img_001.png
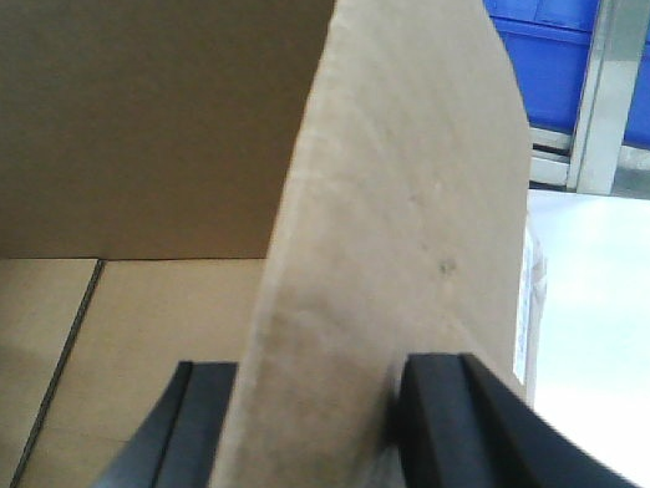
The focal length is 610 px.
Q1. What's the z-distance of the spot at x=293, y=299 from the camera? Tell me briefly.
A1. 85 mm, roughly.

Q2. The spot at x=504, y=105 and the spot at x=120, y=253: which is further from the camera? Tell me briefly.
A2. I think the spot at x=120, y=253.

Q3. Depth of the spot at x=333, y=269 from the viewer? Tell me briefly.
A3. The depth is 92 mm.

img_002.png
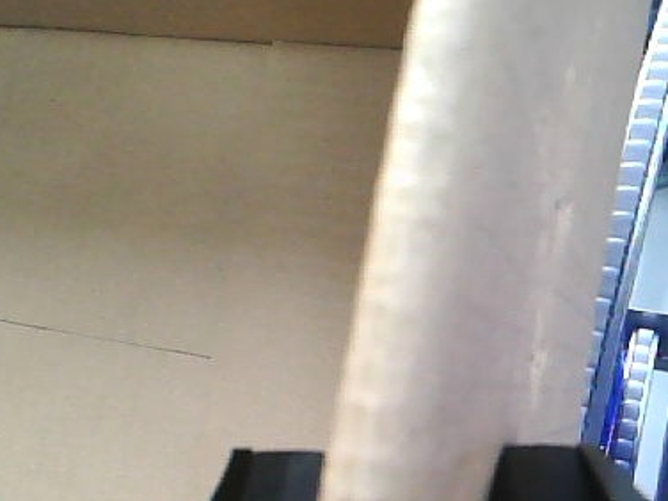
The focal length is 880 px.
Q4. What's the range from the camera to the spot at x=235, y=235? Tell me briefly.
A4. Its depth is about 356 mm.

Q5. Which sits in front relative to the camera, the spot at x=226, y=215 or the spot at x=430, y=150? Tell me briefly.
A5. Going with the spot at x=430, y=150.

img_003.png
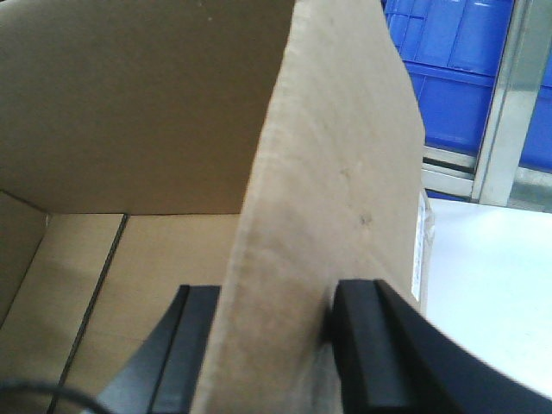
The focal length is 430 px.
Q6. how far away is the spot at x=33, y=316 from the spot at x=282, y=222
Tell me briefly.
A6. The distance is about 406 mm.

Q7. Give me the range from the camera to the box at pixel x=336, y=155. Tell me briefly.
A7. Close to 117 mm.

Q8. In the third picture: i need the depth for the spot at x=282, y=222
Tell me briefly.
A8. About 88 mm.

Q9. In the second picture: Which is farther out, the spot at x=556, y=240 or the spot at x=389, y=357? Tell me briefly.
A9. Probably the spot at x=556, y=240.

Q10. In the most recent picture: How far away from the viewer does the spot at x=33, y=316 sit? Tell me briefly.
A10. The camera is 405 mm from the spot at x=33, y=316.

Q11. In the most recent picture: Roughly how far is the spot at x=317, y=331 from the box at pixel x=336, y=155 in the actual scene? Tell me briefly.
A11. Straight line: 46 mm.

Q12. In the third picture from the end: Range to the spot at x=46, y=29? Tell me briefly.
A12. I'd say 224 mm.

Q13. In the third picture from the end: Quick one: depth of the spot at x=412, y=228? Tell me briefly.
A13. Somewhere near 119 mm.

